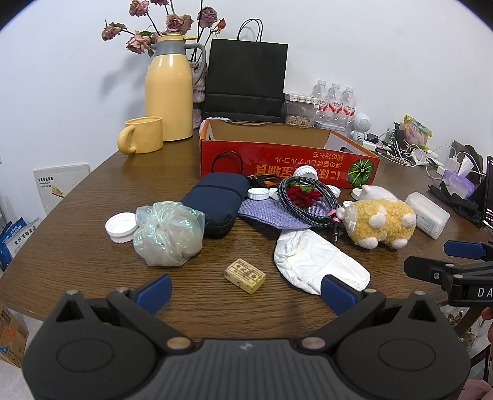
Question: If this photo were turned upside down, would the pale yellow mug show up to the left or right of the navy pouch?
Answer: Right

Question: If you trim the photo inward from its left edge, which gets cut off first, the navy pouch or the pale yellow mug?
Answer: The pale yellow mug

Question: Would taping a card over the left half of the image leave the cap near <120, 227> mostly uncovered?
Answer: No

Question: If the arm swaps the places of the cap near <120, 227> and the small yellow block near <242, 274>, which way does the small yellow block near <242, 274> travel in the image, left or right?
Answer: Left

